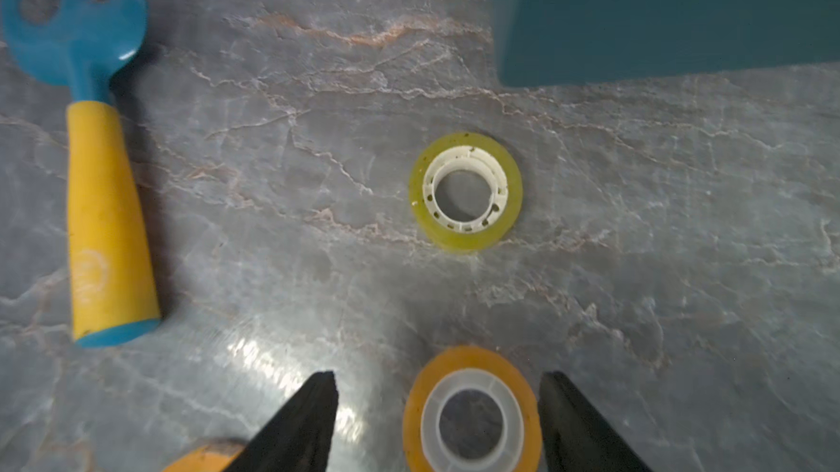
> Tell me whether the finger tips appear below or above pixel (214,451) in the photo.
The finger tips appear above pixel (214,451) in the photo.
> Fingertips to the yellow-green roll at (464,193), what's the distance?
Estimated at 3.2 in.
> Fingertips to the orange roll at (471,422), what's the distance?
Estimated at 1.9 in.
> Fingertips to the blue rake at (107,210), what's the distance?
Estimated at 6.1 in.
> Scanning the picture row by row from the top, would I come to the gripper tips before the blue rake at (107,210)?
No.
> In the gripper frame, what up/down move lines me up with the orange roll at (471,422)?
The TCP, moving up or down in the end effector's frame to center on the orange roll at (471,422), needs to go 1.6 in down.
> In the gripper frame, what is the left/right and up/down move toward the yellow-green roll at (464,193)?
Move 0.5 in to the right and 1.1 in up.
